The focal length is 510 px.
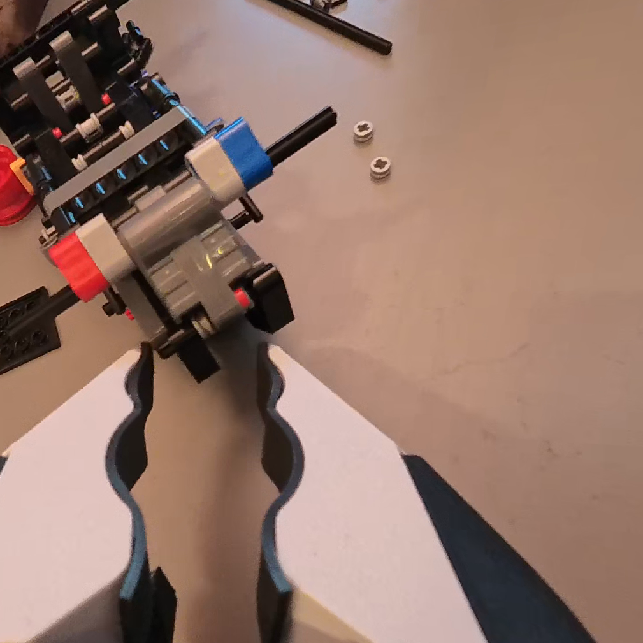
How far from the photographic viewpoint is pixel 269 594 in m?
0.068

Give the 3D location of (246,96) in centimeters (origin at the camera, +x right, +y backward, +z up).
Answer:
(-3.8, -25.5, 10.1)

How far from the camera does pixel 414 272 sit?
0.202m

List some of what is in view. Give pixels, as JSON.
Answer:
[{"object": "part-built Lego chassis", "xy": [144, 190]}]

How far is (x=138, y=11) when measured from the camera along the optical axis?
29.5cm

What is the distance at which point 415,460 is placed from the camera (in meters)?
0.096

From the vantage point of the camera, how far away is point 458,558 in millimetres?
76

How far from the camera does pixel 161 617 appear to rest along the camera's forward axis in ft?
0.476

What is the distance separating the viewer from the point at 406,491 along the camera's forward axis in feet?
0.287

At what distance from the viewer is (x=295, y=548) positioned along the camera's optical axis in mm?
72
